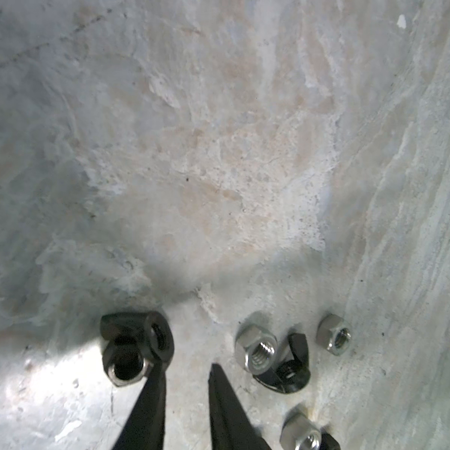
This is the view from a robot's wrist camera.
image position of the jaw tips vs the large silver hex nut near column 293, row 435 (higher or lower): Higher
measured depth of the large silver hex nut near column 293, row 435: 16.2 cm
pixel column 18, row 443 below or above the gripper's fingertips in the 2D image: Below
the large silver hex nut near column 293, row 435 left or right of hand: Right
